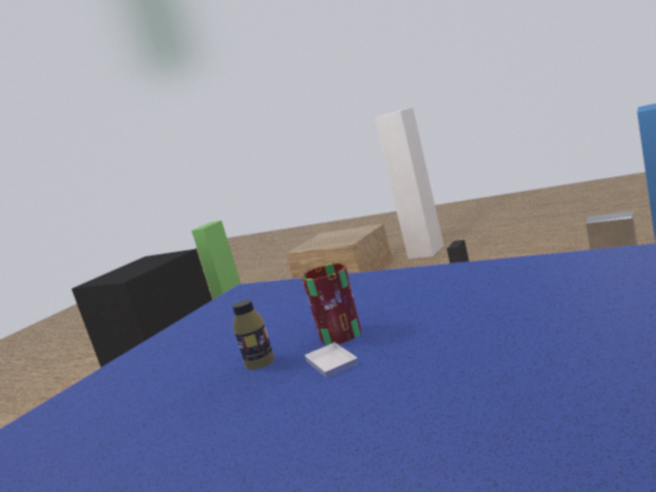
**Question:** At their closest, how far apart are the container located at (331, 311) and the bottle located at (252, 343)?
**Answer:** 7.3 centimetres.

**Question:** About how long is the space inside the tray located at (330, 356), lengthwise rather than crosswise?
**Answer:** 7.4 centimetres.

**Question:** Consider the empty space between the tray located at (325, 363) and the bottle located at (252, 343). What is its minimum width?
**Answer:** 6.0 centimetres.

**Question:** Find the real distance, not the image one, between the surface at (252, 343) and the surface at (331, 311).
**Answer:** 12.5 centimetres.

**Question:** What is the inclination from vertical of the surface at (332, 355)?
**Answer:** 89 degrees.

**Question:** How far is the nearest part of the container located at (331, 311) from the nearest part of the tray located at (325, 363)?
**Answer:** 1.6 centimetres.

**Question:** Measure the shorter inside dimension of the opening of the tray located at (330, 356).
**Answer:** 4.5 centimetres.

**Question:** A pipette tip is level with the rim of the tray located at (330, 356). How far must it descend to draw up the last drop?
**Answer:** 0.8 centimetres.

